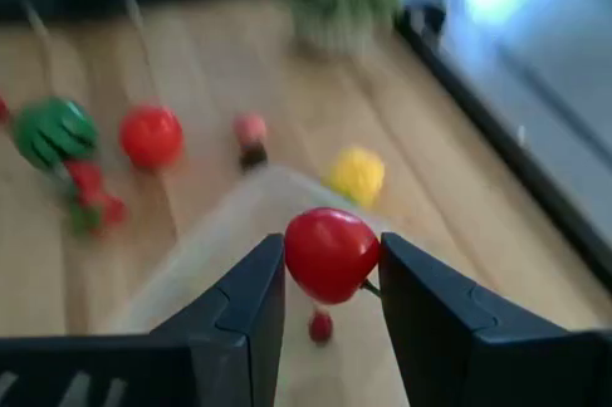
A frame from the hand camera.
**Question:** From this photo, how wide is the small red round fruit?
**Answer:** About 24 millimeters.

